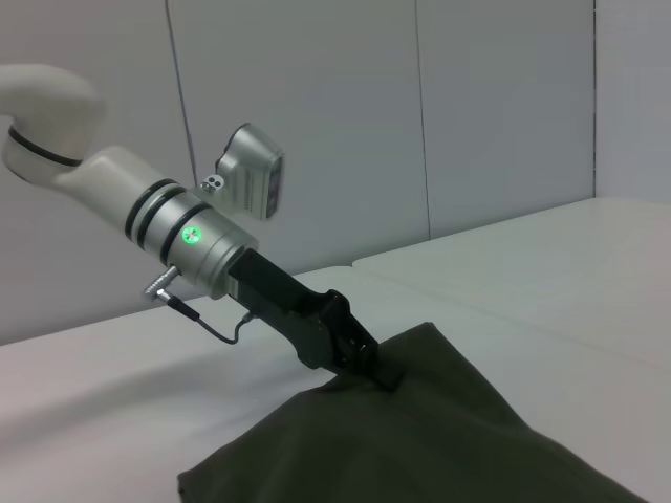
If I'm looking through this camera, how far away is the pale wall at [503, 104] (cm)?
112.2 cm or so.
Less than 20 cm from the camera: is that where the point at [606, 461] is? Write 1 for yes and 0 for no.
0
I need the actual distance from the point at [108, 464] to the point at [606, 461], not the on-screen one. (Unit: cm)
Roughly 35.7 cm in a straight line.
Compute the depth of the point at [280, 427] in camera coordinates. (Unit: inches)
18.0 in or so.
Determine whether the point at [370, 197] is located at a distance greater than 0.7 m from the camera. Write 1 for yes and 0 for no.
1
